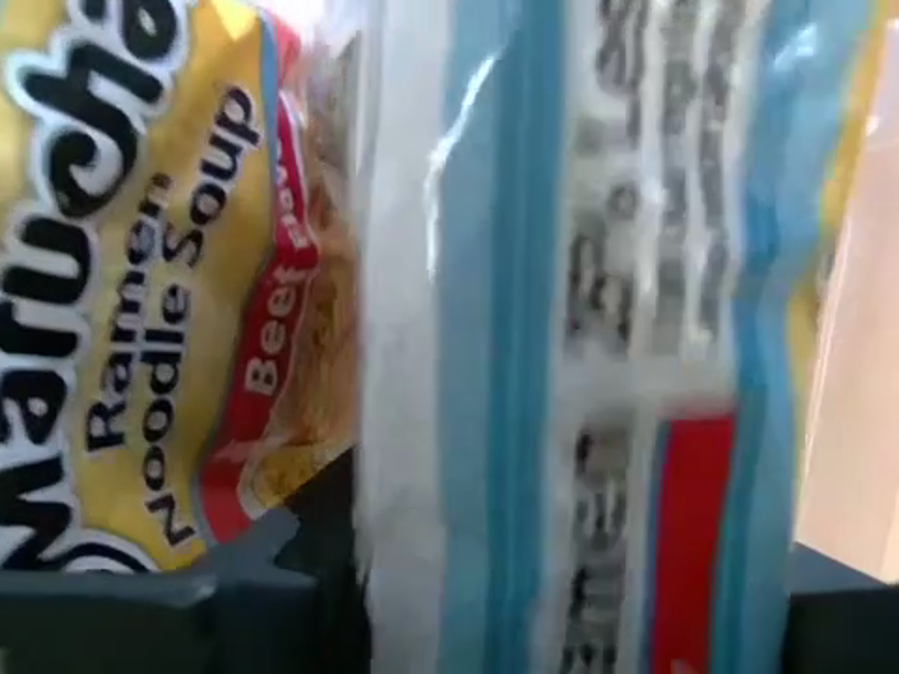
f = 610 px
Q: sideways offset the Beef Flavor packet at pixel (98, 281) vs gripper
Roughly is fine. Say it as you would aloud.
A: left five centimetres
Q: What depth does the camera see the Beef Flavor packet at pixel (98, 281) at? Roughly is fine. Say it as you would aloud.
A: seven centimetres
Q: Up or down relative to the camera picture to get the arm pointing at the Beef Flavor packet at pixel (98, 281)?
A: up
